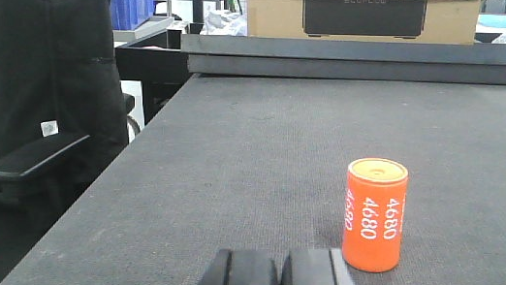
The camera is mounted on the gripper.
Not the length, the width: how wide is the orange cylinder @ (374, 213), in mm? 45
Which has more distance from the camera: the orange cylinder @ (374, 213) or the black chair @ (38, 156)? black chair
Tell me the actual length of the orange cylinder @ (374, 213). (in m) 0.088
